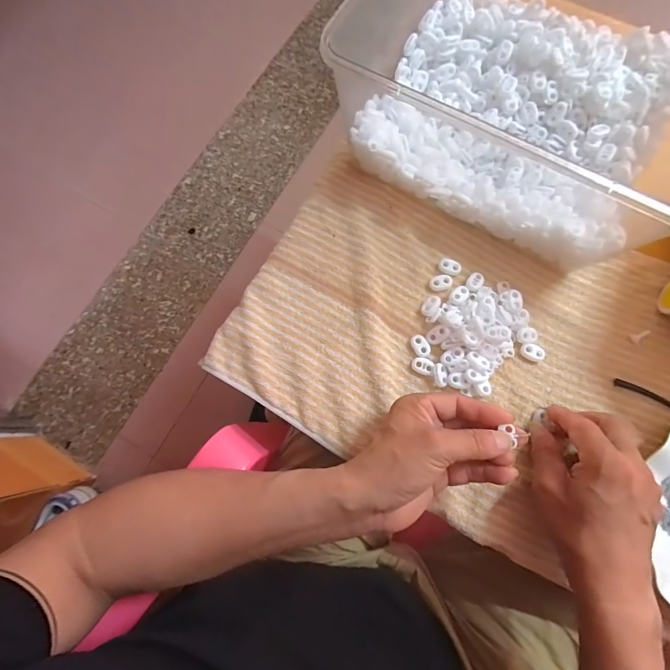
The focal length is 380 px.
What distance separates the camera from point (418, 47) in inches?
15.68

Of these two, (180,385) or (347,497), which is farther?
(180,385)

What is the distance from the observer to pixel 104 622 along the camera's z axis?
0.314 m

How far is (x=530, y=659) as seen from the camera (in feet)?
1.149

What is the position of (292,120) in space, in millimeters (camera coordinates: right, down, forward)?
(-116, -586, 1040)

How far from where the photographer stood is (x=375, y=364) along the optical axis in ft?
1.188

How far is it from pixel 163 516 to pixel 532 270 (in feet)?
1.316

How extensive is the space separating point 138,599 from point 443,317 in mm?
372

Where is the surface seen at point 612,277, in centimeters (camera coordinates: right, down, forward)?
(27.8, -5.8, 38.1)

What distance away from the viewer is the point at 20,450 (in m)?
0.750

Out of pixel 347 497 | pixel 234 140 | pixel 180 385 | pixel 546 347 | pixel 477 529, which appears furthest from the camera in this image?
pixel 234 140

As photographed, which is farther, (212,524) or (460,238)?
(460,238)

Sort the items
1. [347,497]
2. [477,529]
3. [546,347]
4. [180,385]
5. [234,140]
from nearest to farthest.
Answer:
[347,497] → [477,529] → [546,347] → [180,385] → [234,140]

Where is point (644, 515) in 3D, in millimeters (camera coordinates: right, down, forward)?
(218, 127, 269)

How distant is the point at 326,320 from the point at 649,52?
0.417 m

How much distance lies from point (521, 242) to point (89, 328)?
3.060ft

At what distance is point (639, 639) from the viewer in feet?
0.831

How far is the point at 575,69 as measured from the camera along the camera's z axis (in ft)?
1.241

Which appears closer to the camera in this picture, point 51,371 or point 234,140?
point 51,371

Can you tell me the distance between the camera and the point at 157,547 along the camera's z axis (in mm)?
286

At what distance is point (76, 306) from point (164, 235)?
47.8 cm

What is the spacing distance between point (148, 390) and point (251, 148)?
0.670 m

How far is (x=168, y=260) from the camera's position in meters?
0.935
